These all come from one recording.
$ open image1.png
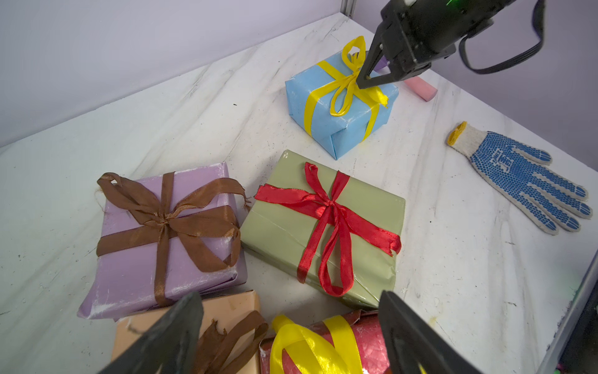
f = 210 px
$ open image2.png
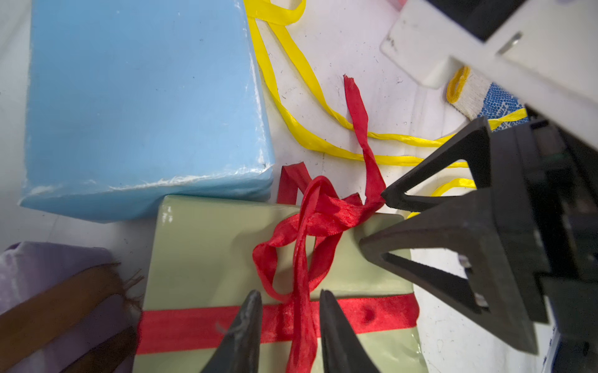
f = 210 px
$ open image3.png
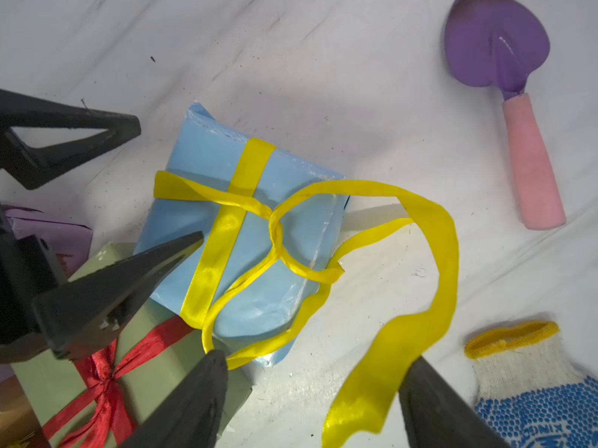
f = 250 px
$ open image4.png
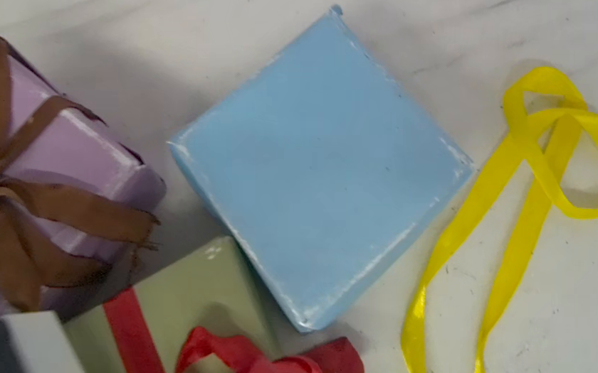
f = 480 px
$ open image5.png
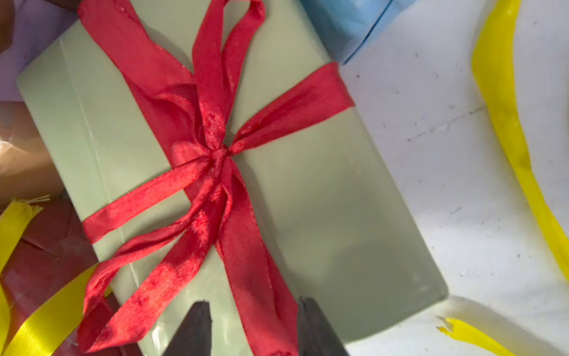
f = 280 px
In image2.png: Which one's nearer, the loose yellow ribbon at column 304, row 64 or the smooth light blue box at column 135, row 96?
The smooth light blue box
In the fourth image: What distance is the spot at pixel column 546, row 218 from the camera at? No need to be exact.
Approximately 35 centimetres
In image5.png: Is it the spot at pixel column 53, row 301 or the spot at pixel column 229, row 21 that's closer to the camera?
The spot at pixel column 229, row 21
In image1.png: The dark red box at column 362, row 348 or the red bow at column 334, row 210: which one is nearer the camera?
The dark red box
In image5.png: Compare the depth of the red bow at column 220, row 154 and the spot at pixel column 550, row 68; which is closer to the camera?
The red bow at column 220, row 154
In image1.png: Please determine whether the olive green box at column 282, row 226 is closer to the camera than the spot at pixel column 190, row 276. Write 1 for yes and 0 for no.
0
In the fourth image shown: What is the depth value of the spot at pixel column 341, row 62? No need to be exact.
Approximately 29 centimetres
